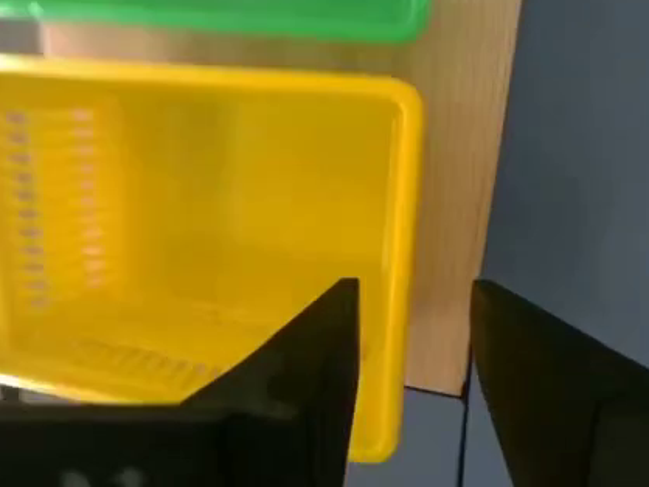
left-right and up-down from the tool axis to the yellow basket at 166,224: 4.0 in to the left, then 1.0 in down
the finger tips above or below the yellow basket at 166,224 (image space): below
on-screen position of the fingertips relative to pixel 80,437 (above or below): above
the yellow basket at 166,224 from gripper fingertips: 6.0 in
